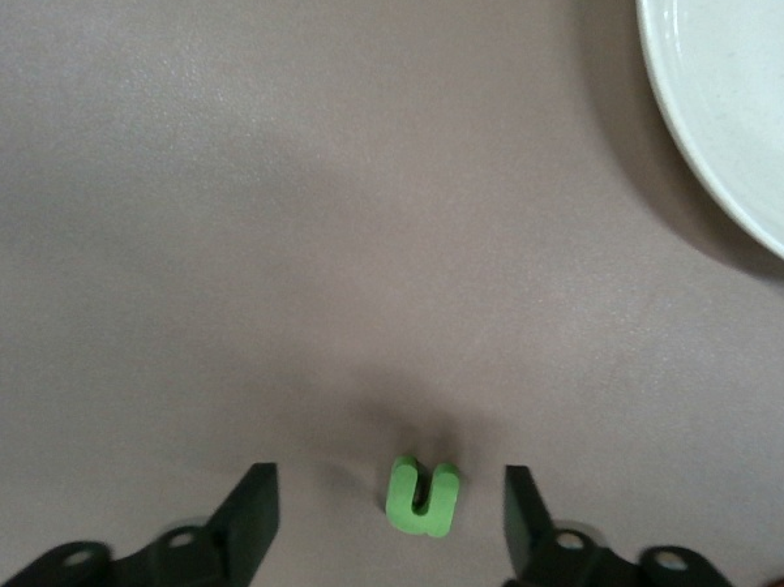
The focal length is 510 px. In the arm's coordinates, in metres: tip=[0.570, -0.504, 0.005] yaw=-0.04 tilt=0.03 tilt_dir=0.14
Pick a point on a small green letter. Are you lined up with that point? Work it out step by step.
Small green letter: pixel (424, 495)
Going straight down, the gripper lands at: (389, 503)
Gap right in the image ≈ 0.011 m
Gap up in the image ≈ -0.003 m
Image right, in the arm's axes = (cos(yaw), sin(yaw)) = (cos(-0.04), sin(-0.04)) = (0.999, -0.040)
Image up, in the arm's axes = (-sin(yaw), cos(yaw)) = (0.040, 0.999)
Move = gap right × image right + gap up × image up = 0.011 × (0.999, -0.040) + (-0.003) × (0.040, 0.999) = (0.011, -0.003) m
Target = tip + move = (0.570, -0.504) + (0.011, -0.003) = (0.581, -0.507) m
Distance to move = √(0.011² + (-0.003)²) = 0.011 m
Lined up (within 0.02 m)? 0.011 < 0.02, so yes
